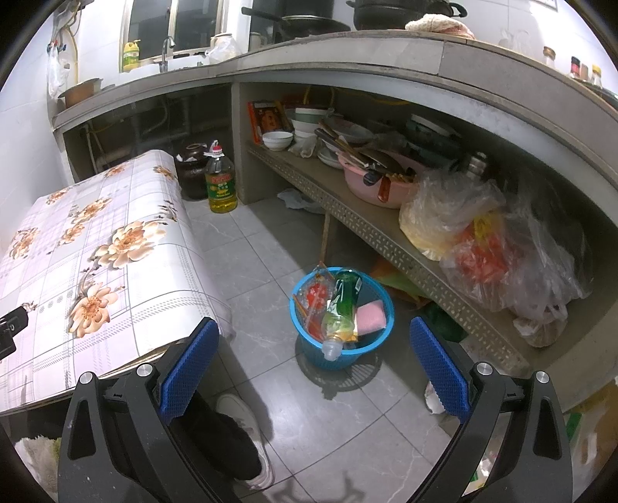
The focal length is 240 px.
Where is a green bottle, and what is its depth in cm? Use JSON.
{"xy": [338, 324], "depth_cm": 44.6}
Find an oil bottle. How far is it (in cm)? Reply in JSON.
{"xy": [219, 168], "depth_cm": 102.3}
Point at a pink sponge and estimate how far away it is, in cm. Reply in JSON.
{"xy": [370, 320], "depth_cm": 49.3}
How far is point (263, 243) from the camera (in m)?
0.987
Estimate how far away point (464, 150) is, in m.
0.571
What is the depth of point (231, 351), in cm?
61.5
